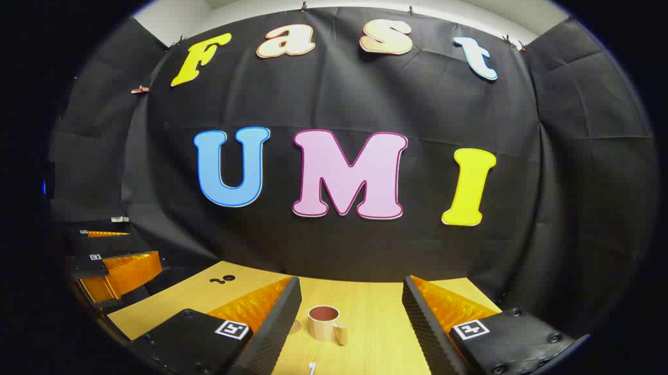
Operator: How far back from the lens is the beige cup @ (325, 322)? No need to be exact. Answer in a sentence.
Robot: The range from the camera to the beige cup @ (325, 322) is 34 cm.
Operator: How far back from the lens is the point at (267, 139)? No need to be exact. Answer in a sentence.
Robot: The range from the camera to the point at (267, 139) is 63 cm.
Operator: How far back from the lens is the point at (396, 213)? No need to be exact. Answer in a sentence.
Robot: The range from the camera to the point at (396, 213) is 61 cm.
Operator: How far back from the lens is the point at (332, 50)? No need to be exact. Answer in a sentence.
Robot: The range from the camera to the point at (332, 50) is 58 cm.
